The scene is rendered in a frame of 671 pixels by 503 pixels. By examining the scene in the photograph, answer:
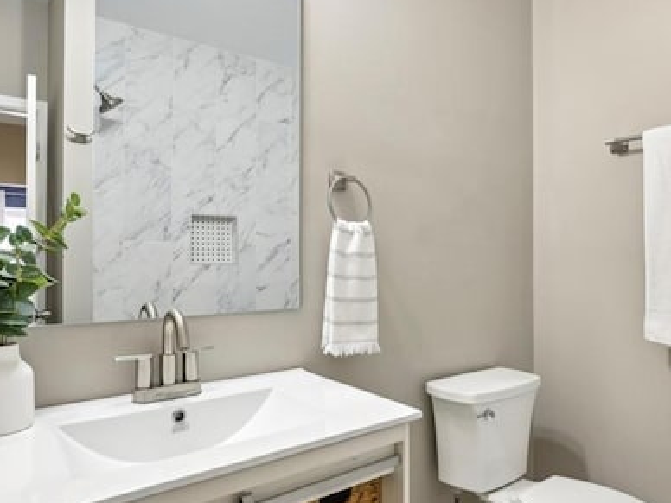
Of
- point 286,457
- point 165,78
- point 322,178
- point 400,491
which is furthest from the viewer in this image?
point 322,178

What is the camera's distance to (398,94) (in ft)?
5.46

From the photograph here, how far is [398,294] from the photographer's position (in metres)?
1.64

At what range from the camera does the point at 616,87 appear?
71.5 inches

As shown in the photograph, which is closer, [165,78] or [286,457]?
[286,457]

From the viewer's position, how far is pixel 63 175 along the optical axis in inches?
44.4

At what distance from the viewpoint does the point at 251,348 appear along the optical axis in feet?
4.42

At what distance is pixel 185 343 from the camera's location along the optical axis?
45.2 inches

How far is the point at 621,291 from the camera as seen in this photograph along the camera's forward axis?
70.0 inches

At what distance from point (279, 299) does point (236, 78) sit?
61 centimetres

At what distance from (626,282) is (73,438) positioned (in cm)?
177

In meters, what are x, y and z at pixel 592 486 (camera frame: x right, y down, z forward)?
(0.79, 0.73, 1.49)

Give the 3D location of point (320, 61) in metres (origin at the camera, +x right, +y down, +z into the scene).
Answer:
(-0.04, -0.56, 1.50)

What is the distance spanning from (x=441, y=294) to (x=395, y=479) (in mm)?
803

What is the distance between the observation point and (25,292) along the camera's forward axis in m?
0.91

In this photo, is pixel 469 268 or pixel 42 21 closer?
pixel 42 21

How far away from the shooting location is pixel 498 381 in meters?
1.66

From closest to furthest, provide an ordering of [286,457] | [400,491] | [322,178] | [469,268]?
[286,457] → [400,491] → [322,178] → [469,268]

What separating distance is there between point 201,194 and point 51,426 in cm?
62

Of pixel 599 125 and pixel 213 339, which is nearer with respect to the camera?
pixel 213 339

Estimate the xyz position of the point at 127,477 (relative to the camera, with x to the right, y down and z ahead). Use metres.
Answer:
(-0.31, 0.34, 0.74)

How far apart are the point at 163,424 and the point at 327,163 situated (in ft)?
2.76

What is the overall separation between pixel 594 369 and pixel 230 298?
55.0 inches
